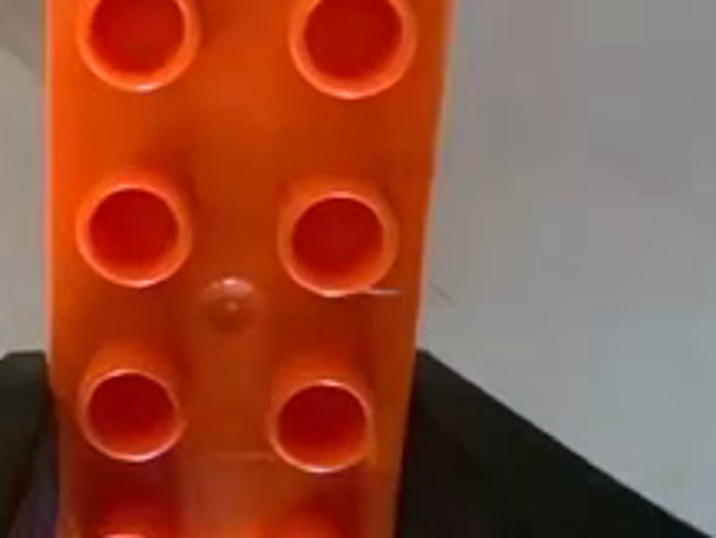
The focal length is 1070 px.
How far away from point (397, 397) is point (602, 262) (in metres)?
0.065

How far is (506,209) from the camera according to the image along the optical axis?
0.144 metres

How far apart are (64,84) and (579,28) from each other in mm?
76

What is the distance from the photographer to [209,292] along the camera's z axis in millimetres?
86

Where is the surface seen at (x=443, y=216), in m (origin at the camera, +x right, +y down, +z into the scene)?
(0.010, -0.007, 0.144)

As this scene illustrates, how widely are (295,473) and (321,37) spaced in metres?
0.036

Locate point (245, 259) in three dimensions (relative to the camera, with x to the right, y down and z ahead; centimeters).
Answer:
(-0.9, -0.1, 8.6)

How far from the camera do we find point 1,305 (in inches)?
5.63

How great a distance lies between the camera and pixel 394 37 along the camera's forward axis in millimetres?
81

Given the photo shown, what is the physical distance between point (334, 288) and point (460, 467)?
0.016 metres

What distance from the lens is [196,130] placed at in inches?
3.22

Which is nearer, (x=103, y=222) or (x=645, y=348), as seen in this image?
(x=103, y=222)

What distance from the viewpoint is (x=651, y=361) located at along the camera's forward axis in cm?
15.3

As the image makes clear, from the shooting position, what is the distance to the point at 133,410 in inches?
3.48

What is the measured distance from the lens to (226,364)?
8.9 cm

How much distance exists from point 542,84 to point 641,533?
0.075m

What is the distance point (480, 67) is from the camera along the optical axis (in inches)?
5.43

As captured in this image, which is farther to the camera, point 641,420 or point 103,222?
point 641,420

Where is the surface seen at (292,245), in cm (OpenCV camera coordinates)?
(-0.5, -0.2, 8.3)

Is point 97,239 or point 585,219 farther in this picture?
point 585,219
